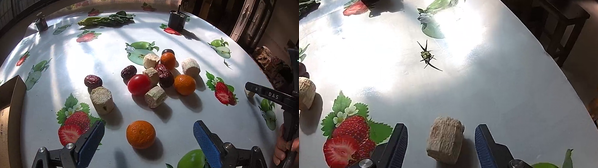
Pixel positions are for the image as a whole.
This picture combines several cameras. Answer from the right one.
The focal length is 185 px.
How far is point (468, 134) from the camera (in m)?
0.148
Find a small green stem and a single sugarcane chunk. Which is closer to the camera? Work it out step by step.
Small green stem: at (426, 54), depth ≈ 20.7 cm
Single sugarcane chunk: at (445, 144), depth ≈ 12.1 cm
Compare the depths: 12.1 < 20.7
Closer to the camera: single sugarcane chunk
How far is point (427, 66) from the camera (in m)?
0.197
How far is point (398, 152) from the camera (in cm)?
9.6
